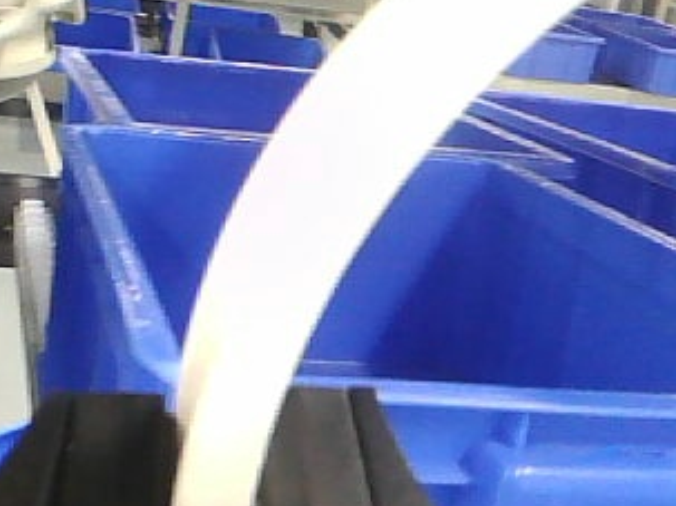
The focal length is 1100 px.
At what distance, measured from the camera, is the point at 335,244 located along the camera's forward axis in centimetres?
10.4

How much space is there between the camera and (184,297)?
0.751 meters

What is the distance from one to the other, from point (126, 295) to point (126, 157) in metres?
0.337

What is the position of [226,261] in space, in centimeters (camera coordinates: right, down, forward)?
(-1.1, 0.1, 10.8)

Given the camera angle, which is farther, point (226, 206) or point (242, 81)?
point (242, 81)

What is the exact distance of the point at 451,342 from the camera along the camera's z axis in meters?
0.813

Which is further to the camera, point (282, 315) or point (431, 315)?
point (431, 315)

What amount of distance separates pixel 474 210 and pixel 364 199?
699 millimetres

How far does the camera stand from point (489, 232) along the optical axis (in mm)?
788

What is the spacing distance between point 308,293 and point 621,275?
56.8 centimetres

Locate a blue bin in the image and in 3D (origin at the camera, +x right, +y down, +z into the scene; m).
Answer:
(661,469), at (0.102, 0.068, 0.381)

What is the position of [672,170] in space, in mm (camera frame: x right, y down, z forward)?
(254, -66, 896)

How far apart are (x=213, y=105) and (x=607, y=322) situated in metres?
0.606

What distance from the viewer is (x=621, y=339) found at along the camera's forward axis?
0.647 metres

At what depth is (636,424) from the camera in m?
0.386

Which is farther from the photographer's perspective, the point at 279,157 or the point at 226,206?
the point at 226,206

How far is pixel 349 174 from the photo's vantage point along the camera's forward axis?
10.3 cm

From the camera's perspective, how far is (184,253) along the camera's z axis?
741mm

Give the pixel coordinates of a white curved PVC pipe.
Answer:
(393, 141)
